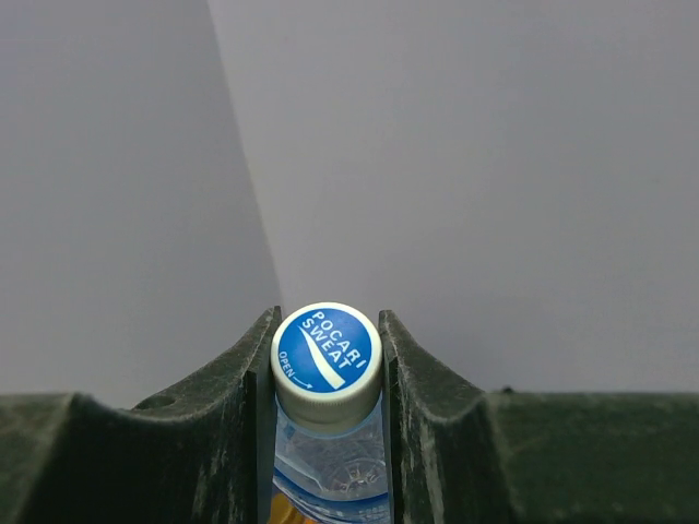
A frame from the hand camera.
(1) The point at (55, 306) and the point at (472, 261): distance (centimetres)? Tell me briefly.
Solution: The point at (472, 261) lies at a distance from the point at (55, 306) of about 40.3 centimeters.
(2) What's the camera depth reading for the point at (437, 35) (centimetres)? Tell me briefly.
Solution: Along the camera's viewing axis, the point at (437, 35) is 29.9 centimeters out.
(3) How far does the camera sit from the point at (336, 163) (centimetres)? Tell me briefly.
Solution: The camera is separated from the point at (336, 163) by 42.2 centimeters.
